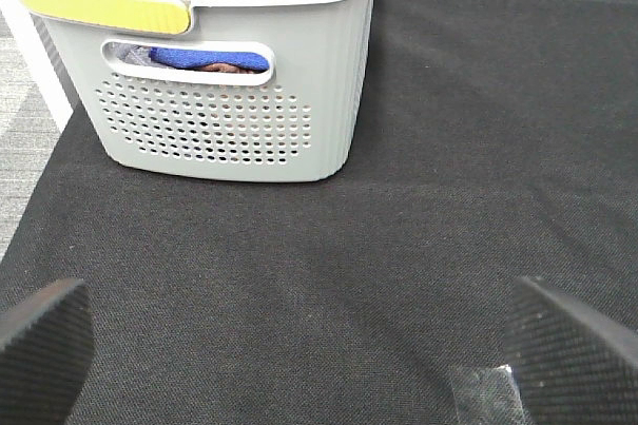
Compared with the basket at (277, 123), is the yellow strip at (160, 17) further right or left in the photo?
Options: right | left
left
Which way does the yellow strip have to go in the picture to reach the basket at (277, 123)? Up or down?
Options: up | down
down
would the gripper's fingertips end up short of the yellow strip after going 9.8 centimetres forward?
Options: Yes | No
Yes
